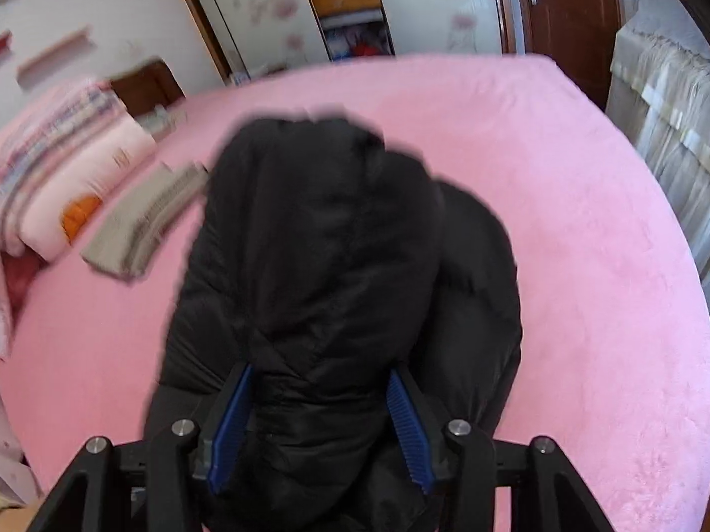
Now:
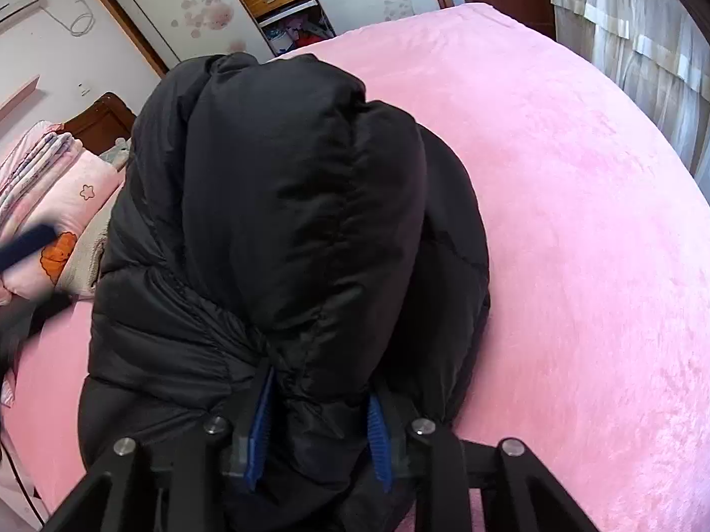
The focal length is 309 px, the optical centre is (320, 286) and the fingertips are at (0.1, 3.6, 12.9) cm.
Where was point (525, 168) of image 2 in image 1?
[573, 267]
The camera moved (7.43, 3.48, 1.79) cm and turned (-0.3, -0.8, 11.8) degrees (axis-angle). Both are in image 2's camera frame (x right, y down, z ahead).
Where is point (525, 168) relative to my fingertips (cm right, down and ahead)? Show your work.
Match in image 1: (573, 267)
Lens distortion: too large to triangulate
Depth by eye ≈ 23.1 cm
Right of the camera ≈ 19.6 cm
Down from the camera ≈ -11.3 cm
Offset = (right, down, depth) − fingertips = (19.6, -11.3, 23.1) − (0.1, 3.6, 12.9) = (19.5, -14.9, 10.2) cm
Would closing now pinch that exact spot? no
